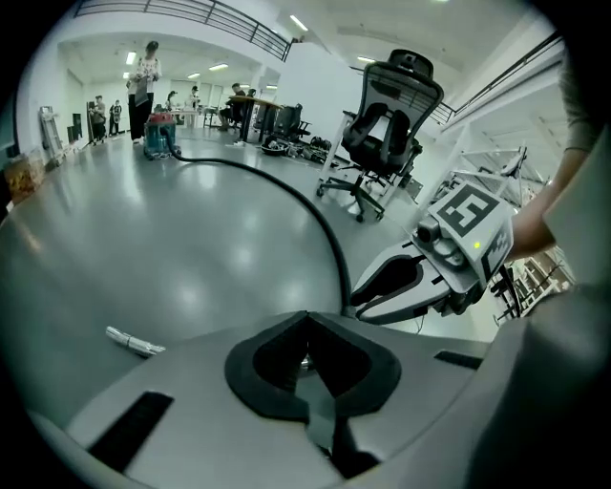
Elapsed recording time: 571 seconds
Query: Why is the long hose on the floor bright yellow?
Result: The long hose isn't yellow; it's black.
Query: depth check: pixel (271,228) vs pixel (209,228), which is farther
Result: pixel (271,228)
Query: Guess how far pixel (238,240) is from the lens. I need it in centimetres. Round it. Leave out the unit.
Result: 57
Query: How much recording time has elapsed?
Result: The elapsed recording time is 571 seconds.
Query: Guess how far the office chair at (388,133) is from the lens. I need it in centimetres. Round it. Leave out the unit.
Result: 71
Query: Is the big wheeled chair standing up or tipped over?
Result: standing upright
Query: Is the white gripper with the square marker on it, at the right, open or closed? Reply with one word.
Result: Closed
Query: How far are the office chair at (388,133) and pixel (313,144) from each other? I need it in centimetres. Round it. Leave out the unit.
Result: 396
